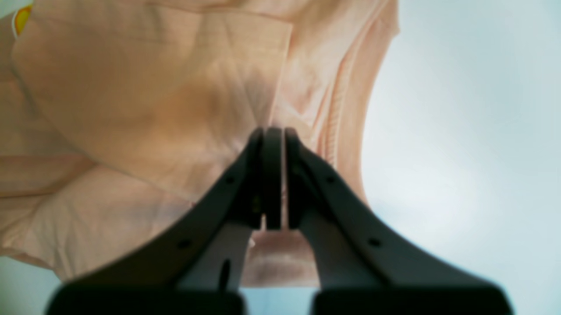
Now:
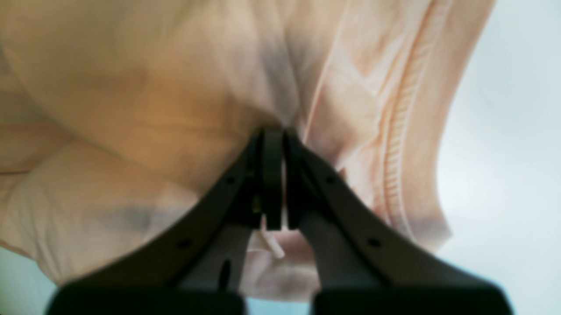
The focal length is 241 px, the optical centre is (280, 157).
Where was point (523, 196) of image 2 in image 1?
[427, 192]
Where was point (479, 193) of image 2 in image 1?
[395, 191]
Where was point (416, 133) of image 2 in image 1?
[343, 150]
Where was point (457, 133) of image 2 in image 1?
[371, 149]
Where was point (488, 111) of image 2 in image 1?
[389, 133]
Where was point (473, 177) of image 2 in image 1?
[388, 180]
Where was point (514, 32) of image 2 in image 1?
[396, 83]
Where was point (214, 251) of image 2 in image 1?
on the gripper
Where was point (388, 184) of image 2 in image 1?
hidden
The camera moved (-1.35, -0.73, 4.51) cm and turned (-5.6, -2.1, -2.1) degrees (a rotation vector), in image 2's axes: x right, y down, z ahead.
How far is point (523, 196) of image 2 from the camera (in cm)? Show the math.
In image 1: (427, 192)
Lens distortion: small
Without the rotation = (427, 192) rotated by (5.6, 2.1, 2.1) degrees = (437, 174)
Disparity in x = 437 - 523 = -86 px
Pixels from centre = 437 - 280 = 157 px
Depth = (focal length × move right - pixels from centre × move ahead) / disparity = (241 × (-1.35) - 157 × 4.51) / (-86) = (-325.35 - 708.07) / (-86) = -1033.42 / (-86) = 12.0 cm
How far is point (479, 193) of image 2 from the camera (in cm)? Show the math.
In image 1: (395, 191)
Lens distortion: small
Without the rotation = (395, 191) rotated by (5.6, 2.1, 2.1) degrees = (404, 172)
Disparity in x = 404 - 479 = -75 px
Pixels from centre = 404 - 280 = 124 px
Depth = (focal length × move right - pixels from centre × move ahead) / disparity = (241 × (-1.35) - 124 × 4.51) / (-75) = (-325.35 - 559.24) / (-75) = -884.59 / (-75) = 11.8 cm
